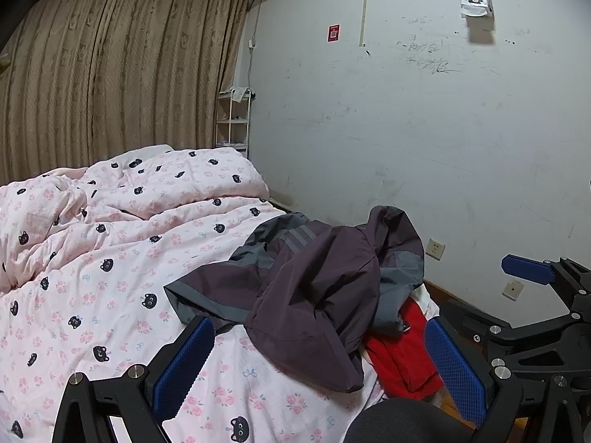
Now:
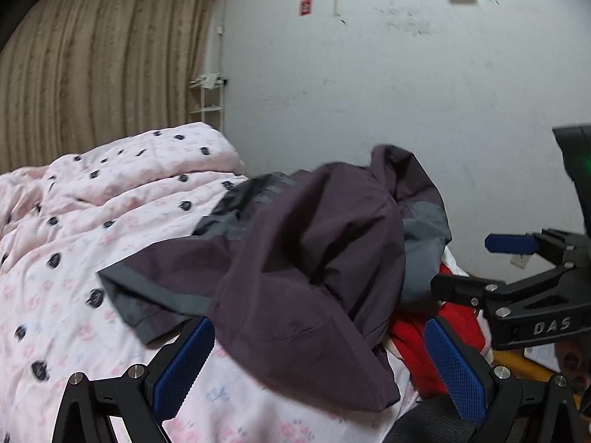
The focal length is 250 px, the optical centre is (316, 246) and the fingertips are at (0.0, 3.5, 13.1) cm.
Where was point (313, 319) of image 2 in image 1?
[314, 331]
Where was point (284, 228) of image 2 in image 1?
[303, 277]
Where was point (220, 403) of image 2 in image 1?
[251, 378]
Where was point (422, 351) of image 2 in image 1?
[388, 361]
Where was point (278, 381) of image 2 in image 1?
[290, 366]
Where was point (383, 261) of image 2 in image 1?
[362, 299]
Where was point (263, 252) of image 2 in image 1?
[290, 293]
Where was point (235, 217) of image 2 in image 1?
[264, 248]
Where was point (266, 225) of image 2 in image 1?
[292, 275]
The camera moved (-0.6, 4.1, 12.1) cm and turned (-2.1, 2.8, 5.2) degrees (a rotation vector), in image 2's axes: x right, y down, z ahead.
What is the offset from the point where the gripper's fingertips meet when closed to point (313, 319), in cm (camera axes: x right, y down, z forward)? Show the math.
In image 1: (314, 331)
Lens distortion: small
With the camera's turn undone = (314, 331) rotated by (2.1, -2.8, -5.2) degrees = (309, 321)
Parallax in x = 309 − 313 = -4 px, too small to triangulate
Depth ≈ 13.3 cm
Right of the camera = (x − centre x) × depth / focal length = (313 − 316) × 13.3 / 250 = -0.2 cm
Down from the camera = (y − centre y) × depth / focal length = (319 − 246) × 13.3 / 250 = 3.9 cm
From the fingertips = (right, down, depth) − fingertips = (-0.2, 3.9, 13.3) − (0.0, 3.5, 13.1) = (-0.2, 0.4, 0.2) cm
Between the fingers? yes
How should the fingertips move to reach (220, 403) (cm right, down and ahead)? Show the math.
In image 1: (251, 378)
Lens distortion: too large to triangulate
Depth ≈ 15.9 cm
Right of the camera ≈ -7.6 cm
Down from the camera ≈ 12.4 cm
From the fingertips = (right, down, depth) − fingertips = (-7.6, 12.4, 15.9) − (0.0, 3.5, 13.1) = (-7.6, 8.9, 2.8) cm
Between the fingers? no
